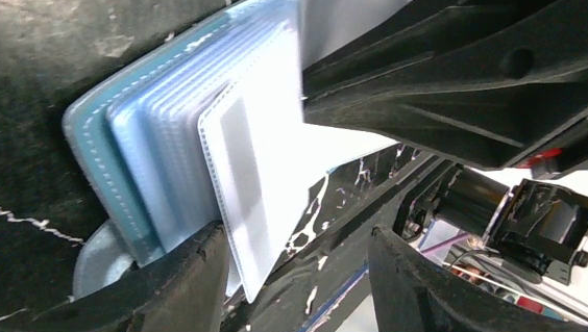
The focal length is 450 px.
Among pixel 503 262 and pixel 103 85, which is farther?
pixel 503 262

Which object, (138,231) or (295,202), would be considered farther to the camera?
(295,202)

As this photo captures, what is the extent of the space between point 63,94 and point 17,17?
20 millimetres

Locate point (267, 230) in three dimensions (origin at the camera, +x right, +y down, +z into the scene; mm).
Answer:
(-10, 25, 174)

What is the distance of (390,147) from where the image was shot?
30.8cm

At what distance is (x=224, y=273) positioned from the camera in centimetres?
14.0

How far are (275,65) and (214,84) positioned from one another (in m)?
0.028

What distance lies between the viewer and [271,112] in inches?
5.90

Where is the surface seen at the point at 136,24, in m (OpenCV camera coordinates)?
(-0.040, -0.036, 0.115)

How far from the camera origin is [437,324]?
7.3 cm

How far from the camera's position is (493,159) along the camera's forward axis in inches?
6.56

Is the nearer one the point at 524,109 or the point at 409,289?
the point at 409,289

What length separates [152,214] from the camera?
13.3cm

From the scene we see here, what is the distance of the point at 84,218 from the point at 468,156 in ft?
0.441

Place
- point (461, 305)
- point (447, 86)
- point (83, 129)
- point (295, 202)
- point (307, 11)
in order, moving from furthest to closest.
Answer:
point (295, 202) → point (307, 11) → point (447, 86) → point (83, 129) → point (461, 305)

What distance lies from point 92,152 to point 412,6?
10.9 centimetres

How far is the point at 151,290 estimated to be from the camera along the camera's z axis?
86 millimetres

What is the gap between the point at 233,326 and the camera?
0.244m

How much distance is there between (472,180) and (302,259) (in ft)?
0.828

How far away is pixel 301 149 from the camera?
180mm

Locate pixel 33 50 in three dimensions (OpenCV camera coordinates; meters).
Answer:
(-0.056, -0.025, 0.098)

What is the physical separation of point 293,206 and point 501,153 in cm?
8.4

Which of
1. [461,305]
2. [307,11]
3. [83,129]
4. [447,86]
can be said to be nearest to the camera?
[461,305]
